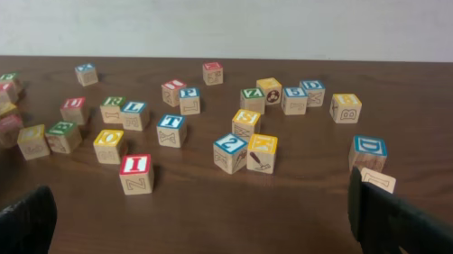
Q: Could a parallel gripper set to 5cm close around the J-marked block at (x=230, y=147)?
A. No
B. Yes
A: B
Q: Any idea how wide the wooden cube at (x=135, y=174) is?
A. 3cm
B. 35cm
C. 7cm
D. 16cm
A: A
